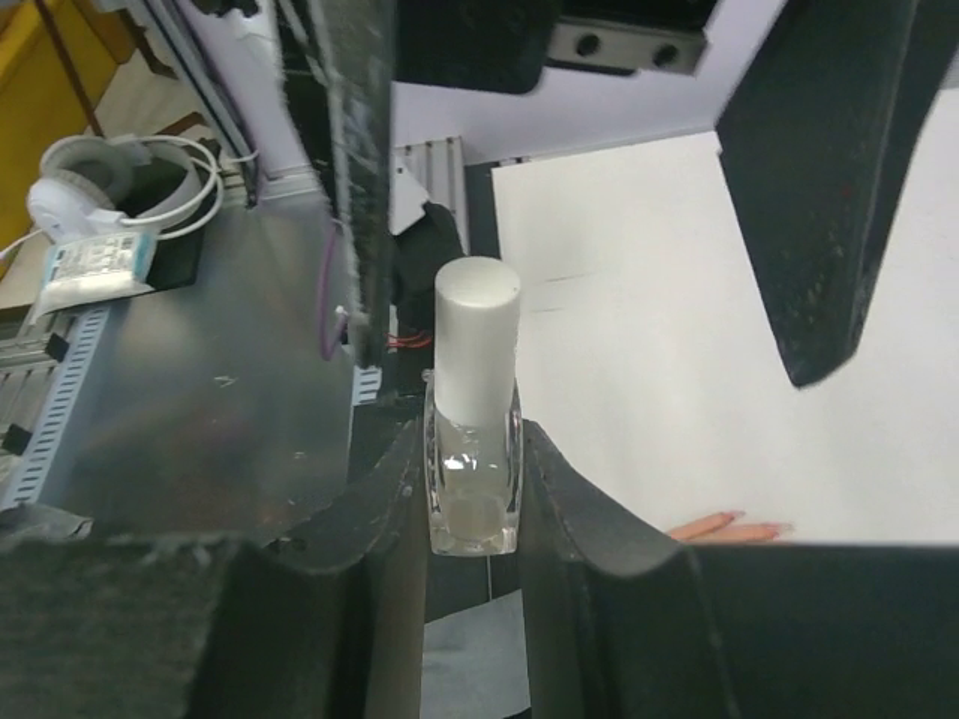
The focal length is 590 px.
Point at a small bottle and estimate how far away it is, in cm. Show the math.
Pixel: (474, 420)
Edges: (426, 406), (519, 406)
Apparent span = 519 − 426 = 93 px
Real span ≈ 2.0 cm
Depth = focal length × real span / apparent span = 590 × 2.0 / 93 = 12.7 cm
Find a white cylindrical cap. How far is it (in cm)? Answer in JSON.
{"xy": [477, 288], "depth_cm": 10.3}
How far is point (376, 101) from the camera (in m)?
0.083
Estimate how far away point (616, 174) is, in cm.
72.5
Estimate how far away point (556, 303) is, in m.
0.627
